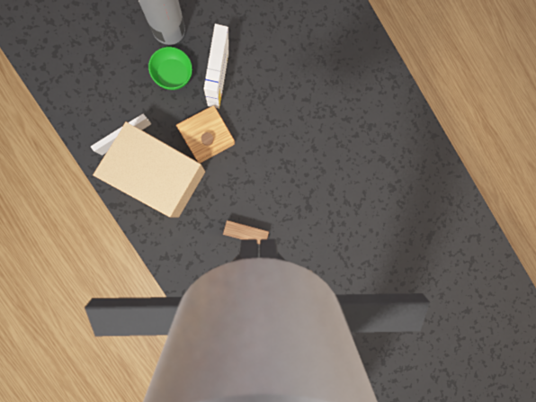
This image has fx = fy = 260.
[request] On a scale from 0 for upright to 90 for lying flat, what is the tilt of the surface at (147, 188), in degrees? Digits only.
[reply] 90
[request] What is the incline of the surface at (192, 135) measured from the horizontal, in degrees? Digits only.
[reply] 0
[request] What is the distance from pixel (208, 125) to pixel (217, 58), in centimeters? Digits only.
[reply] 9.5
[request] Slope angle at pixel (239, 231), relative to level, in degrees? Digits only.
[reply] 0
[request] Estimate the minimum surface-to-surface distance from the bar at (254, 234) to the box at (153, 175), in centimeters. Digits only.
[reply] 7.1
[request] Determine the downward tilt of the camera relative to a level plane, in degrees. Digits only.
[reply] 82
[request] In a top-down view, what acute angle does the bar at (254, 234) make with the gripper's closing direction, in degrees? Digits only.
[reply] 16
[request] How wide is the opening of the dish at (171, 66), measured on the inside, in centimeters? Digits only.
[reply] 6.2
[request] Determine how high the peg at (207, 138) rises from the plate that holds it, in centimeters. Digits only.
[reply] 0.9
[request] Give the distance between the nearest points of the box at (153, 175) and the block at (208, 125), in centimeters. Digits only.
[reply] 0.7
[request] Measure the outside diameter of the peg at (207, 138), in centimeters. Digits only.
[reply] 1.9
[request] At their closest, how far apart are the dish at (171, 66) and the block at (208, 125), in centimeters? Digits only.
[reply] 4.9
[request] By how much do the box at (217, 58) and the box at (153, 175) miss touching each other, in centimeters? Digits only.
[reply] 9.8
